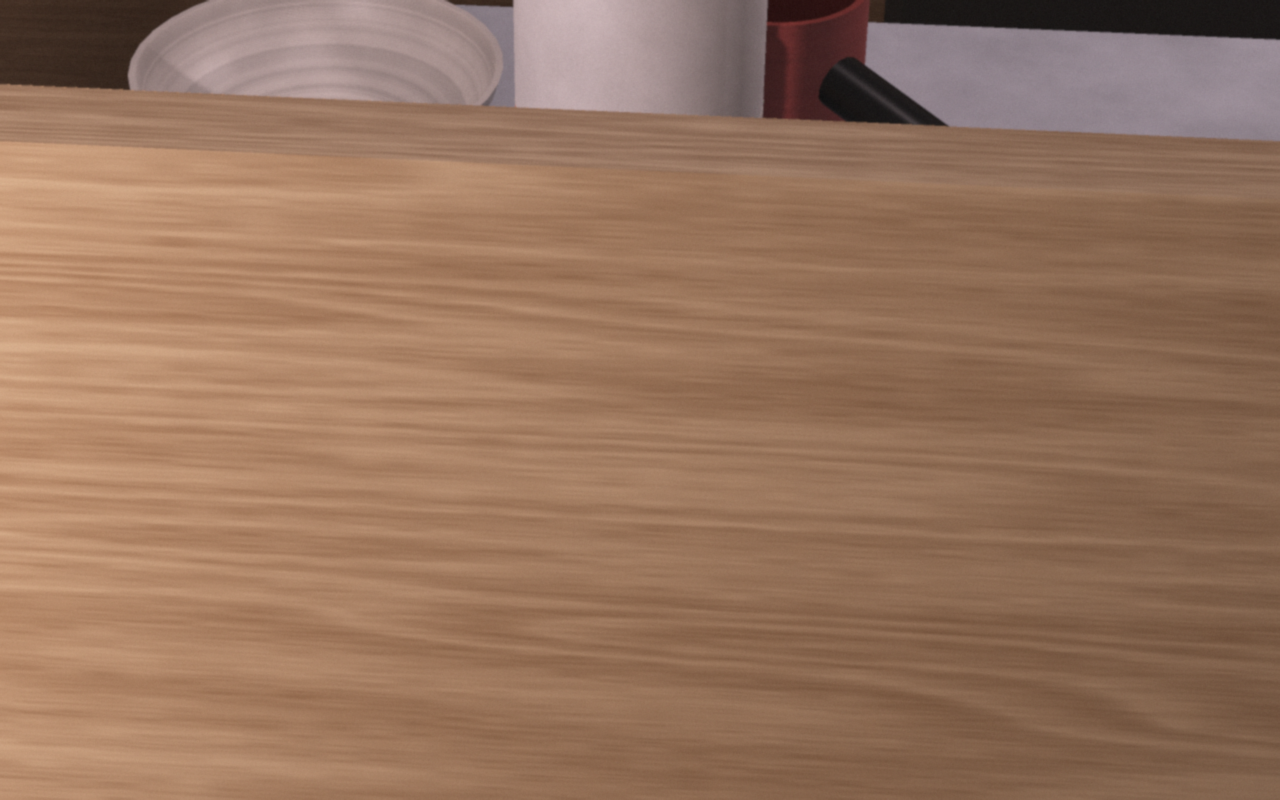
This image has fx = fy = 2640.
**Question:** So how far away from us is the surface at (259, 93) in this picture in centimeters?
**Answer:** 124.1 centimetres

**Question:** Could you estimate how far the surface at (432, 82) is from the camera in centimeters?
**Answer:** 123.7 centimetres

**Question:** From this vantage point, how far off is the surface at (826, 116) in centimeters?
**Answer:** 113.8 centimetres

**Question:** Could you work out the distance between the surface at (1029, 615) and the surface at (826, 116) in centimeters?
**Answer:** 65.8 centimetres

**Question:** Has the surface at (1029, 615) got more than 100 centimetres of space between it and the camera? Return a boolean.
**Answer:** false

